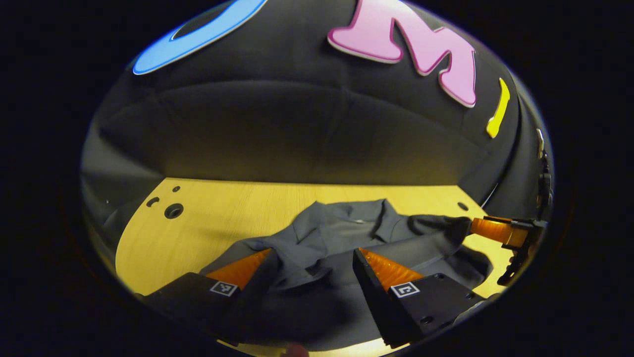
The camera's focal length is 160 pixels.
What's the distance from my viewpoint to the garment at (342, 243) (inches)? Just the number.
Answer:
9.8
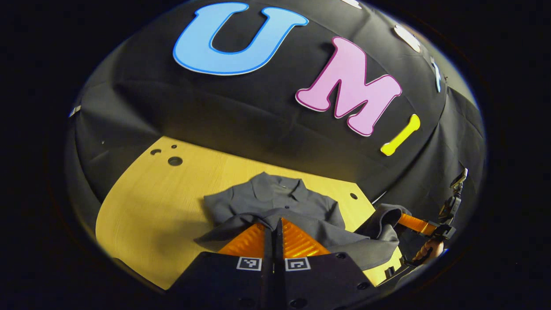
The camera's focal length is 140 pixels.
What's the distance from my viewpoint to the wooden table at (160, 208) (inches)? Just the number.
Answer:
9.4
